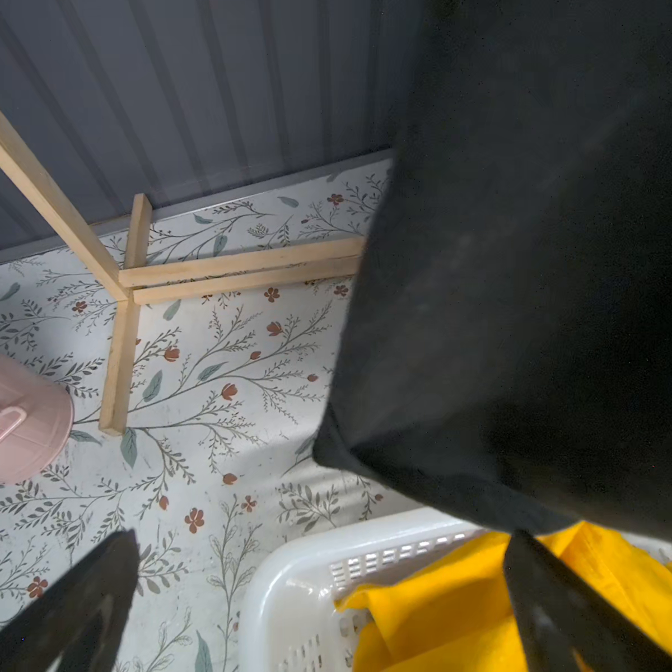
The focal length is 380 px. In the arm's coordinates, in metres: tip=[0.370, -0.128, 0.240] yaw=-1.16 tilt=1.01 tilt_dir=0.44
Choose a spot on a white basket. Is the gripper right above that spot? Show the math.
White basket: pixel (302, 570)
Where the gripper would land: (328, 562)
Offset right in the image ≈ -0.014 m
Offset up in the image ≈ -0.004 m
Image right, in the arm's axes = (cos(yaw), sin(yaw)) = (cos(-1.16), sin(-1.16)) = (0.399, -0.917)
Image up, in the arm's axes = (-sin(yaw), cos(yaw)) = (0.917, 0.399)
Move = offset right × image right + offset up × image up = -0.014 × (0.399, -0.917) + (-0.004) × (0.917, 0.399) = (-0.009, 0.011) m
Goal = tip + move = (0.370, -0.128) + (-0.009, 0.011) = (0.361, -0.117) m
Distance to move = √((-0.009)² + 0.011²) = 0.014 m
Lined up (within 0.02 m)? 0.014 < 0.02, so yes
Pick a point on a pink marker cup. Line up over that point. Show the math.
Pink marker cup: pixel (0, 420)
Where the gripper would land: (328, 562)
Offset right in the image ≈ -0.238 m
Offset up in the image ≈ 0.086 m
Image right, in the arm's axes = (cos(yaw), sin(yaw)) = (cos(-1.16), sin(-1.16)) = (0.399, -0.917)
Image up, in the arm's axes = (-sin(yaw), cos(yaw)) = (0.917, 0.399)
Move = offset right × image right + offset up × image up = -0.238 × (0.399, -0.917) + 0.086 × (0.917, 0.399) = (-0.016, 0.253) m
Goal = tip + move = (0.370, -0.128) + (-0.016, 0.253) = (0.354, 0.125) m
Distance to move = √((-0.016)² + 0.253²) = 0.254 m
Lined up to begin with (within 0.02 m)? 0.254 ≥ 0.02, so no
